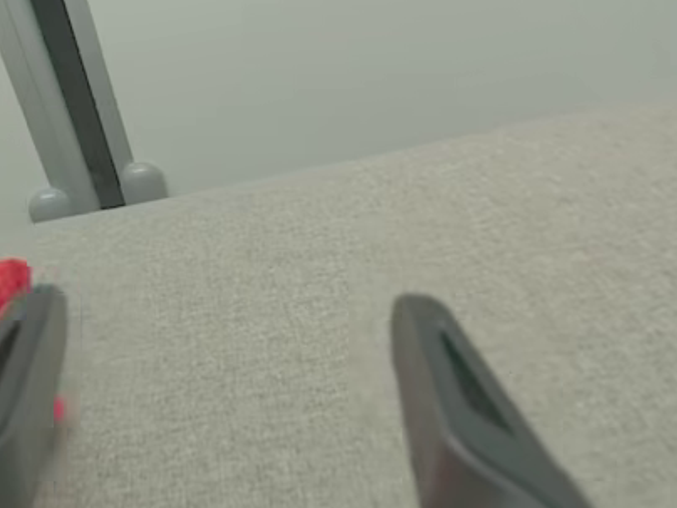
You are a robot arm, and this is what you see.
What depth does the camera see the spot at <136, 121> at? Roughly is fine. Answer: That's 72 centimeters.
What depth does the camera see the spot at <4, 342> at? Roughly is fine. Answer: That's 9 centimeters.
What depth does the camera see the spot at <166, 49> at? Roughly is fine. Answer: That's 69 centimeters.
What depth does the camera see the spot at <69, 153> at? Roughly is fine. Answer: That's 72 centimeters.
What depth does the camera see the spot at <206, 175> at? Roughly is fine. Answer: That's 75 centimeters.
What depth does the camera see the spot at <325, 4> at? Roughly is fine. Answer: That's 70 centimeters.
